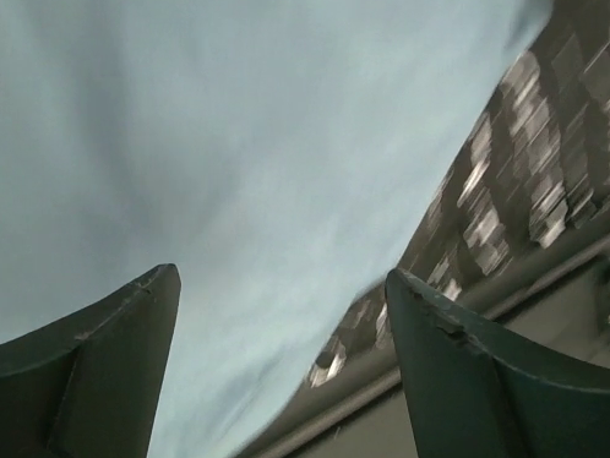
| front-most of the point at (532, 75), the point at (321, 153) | The point at (321, 153) |
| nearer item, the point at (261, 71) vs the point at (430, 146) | The point at (261, 71) |
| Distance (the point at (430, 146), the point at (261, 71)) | 0.122 metres |
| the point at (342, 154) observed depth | 0.272 metres |
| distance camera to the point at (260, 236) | 0.268 metres |
